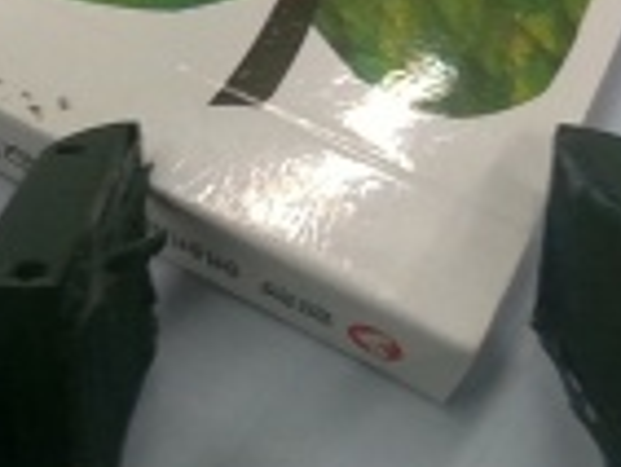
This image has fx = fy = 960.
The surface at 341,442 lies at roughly 10.7 cm from the camera.
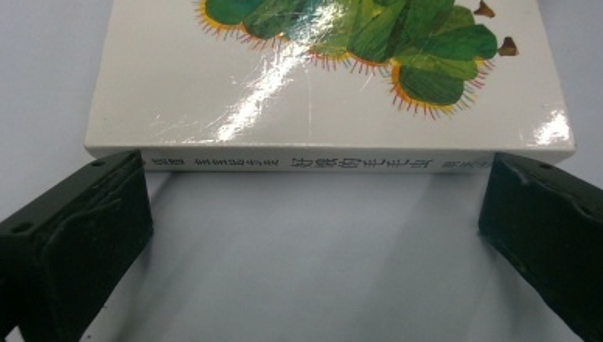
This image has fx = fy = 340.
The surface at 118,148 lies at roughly 7.8 cm from the camera.
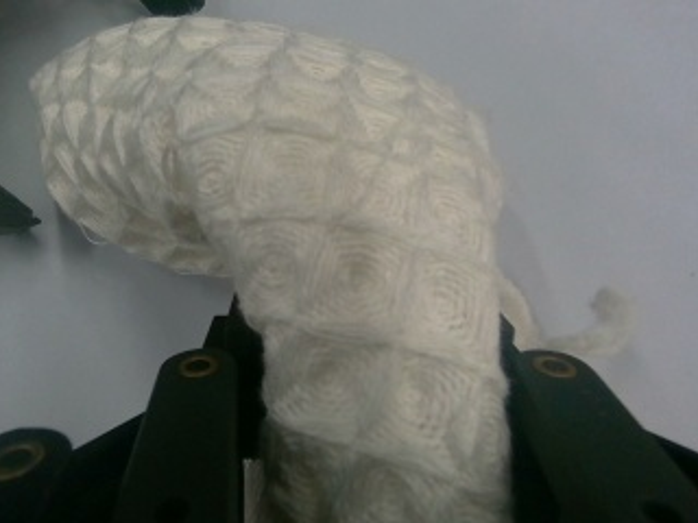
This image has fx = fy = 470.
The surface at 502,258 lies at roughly 14.5 cm from the camera.
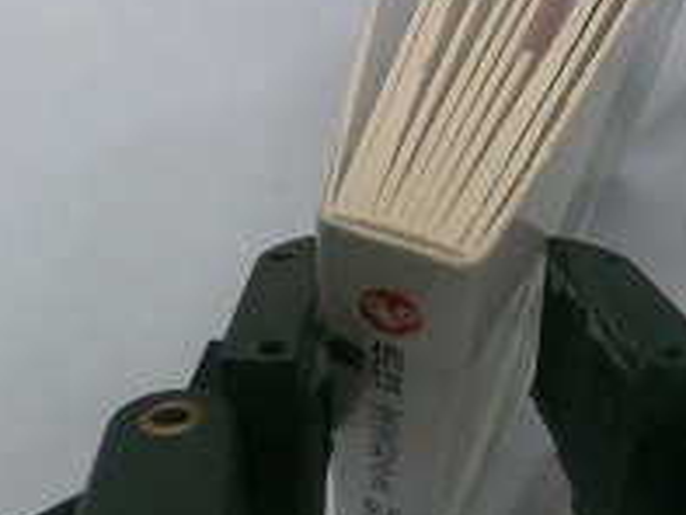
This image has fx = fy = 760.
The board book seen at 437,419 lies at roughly 8.5 cm from the camera.
